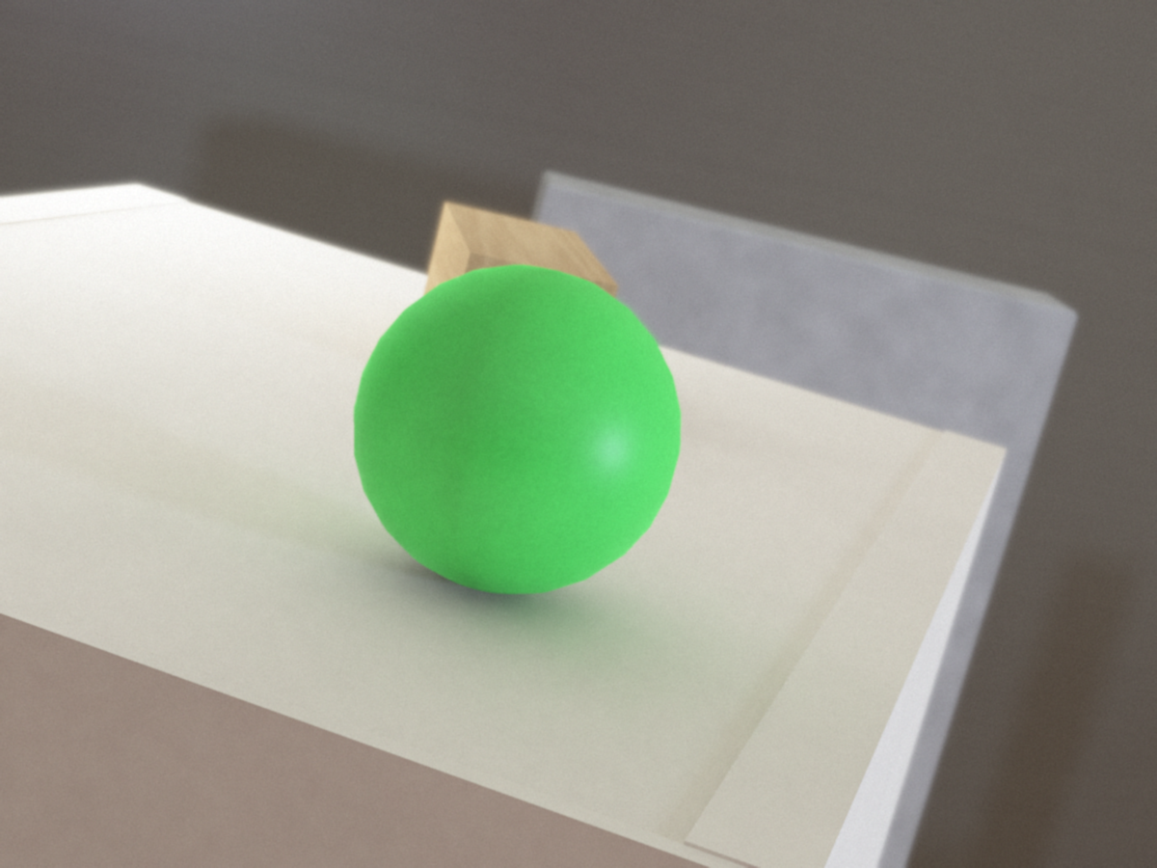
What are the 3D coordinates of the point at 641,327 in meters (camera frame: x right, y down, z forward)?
(0.009, -0.015, 0.300)

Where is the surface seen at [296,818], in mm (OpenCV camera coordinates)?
(-34, 46, 247)

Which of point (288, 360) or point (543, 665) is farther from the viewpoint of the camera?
point (288, 360)

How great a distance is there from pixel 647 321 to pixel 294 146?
92.4cm

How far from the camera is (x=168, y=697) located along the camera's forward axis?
24.9 centimetres

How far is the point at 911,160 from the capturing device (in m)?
3.547

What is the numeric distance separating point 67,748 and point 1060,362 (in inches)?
89.65

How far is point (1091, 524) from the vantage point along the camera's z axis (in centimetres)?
396.2

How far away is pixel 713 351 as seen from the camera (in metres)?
2.411

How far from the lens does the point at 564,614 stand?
30.7 cm

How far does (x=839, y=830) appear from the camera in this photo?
25.2 centimetres

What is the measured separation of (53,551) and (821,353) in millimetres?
2173

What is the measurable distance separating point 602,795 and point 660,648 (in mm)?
59

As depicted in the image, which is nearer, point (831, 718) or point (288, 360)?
point (831, 718)

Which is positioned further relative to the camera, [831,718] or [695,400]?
[695,400]

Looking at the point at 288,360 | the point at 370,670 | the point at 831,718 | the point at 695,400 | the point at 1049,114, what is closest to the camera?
the point at 370,670

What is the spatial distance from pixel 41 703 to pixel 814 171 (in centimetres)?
329.1

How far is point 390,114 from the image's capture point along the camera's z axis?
10.346 ft

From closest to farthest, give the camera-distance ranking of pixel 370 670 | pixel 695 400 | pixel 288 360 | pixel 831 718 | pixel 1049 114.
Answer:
pixel 370 670
pixel 831 718
pixel 288 360
pixel 695 400
pixel 1049 114

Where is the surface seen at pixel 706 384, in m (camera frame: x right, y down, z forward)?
(0.031, -0.012, 0.503)

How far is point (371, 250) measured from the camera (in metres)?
3.210

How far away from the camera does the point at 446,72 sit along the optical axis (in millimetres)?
3168

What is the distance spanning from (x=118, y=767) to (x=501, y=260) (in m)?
0.191
